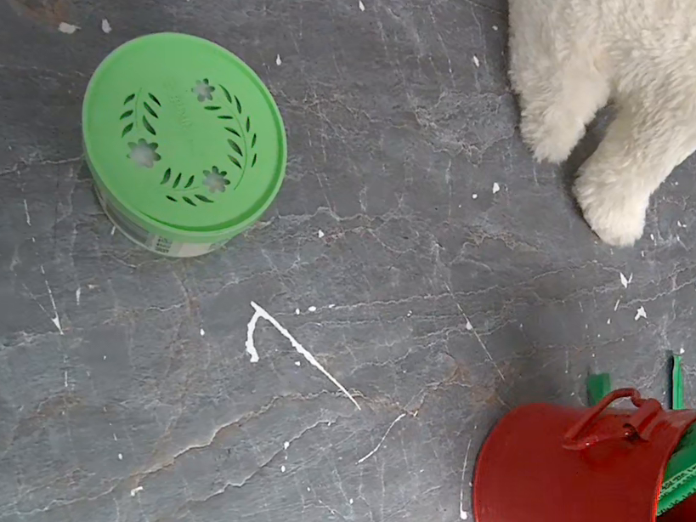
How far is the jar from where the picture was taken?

0.20 metres

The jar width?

0.07 metres

